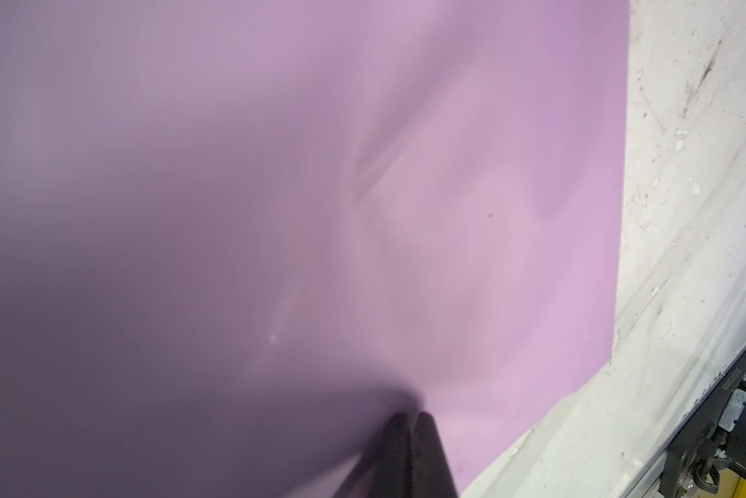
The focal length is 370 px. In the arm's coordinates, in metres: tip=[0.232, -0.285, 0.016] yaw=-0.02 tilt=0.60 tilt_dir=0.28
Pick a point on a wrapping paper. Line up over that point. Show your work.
Wrapping paper: at (260, 134)
Spot straight below the gripper: (403, 428)
Offset right in the picture ~ -0.028 m
Offset up in the picture ~ 0.071 m
Picture right, in the arm's axes = (cos(yaw), sin(yaw)) = (cos(-0.02), sin(-0.02)) = (1.000, -0.020)
Picture up, in the arm's axes = (-sin(yaw), cos(yaw)) = (0.020, 1.000)
Move = offset right * picture right + offset up * picture up = -0.028 * (1.000, -0.020) + 0.071 * (0.020, 1.000) = (-0.027, 0.072) m
Goal = tip + move = (0.232, -0.285) + (-0.027, 0.072) = (0.205, -0.213) m
Distance to move = sqrt((-0.027)**2 + 0.072**2) = 0.077 m
Lined up before the move (within 0.02 m)? 0.077 >= 0.02, so no
